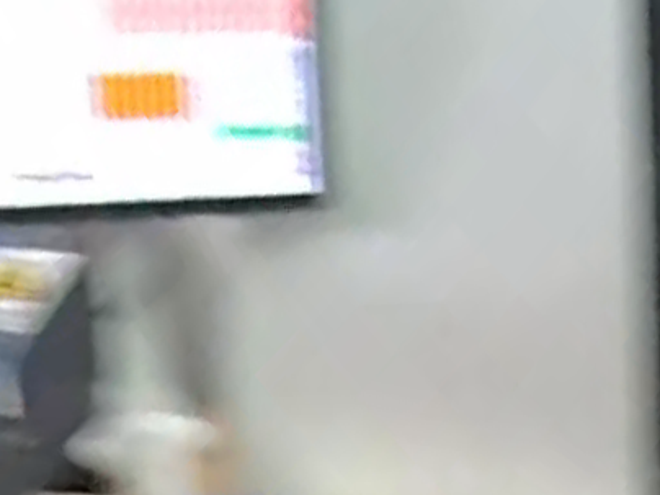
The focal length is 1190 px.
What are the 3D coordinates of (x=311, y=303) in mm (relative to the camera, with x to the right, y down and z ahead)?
(-18, 55, 1188)

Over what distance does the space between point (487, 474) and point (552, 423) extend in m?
0.10

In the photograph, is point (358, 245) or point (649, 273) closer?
point (649, 273)

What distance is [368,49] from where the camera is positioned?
1.19 metres

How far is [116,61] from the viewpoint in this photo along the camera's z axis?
0.94 meters

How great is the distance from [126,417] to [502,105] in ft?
1.41

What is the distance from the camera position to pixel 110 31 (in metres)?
0.94

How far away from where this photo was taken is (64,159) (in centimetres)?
96.5

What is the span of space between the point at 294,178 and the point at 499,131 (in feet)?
0.76

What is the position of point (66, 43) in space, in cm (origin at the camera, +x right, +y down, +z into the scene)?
(-20.1, -15.7, 93.6)

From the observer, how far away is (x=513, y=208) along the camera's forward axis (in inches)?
42.27

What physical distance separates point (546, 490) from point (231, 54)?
19.02 inches

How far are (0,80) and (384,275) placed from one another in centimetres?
40.8

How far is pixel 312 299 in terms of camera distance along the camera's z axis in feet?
3.90

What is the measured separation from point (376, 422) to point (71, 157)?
1.327 feet

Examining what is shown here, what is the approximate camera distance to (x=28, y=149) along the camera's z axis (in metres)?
0.96

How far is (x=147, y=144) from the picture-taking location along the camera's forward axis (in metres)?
0.96

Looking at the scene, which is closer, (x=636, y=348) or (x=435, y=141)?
(x=636, y=348)

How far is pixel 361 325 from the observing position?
118.0 cm

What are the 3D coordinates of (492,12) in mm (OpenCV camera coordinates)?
(150, -218, 1081)
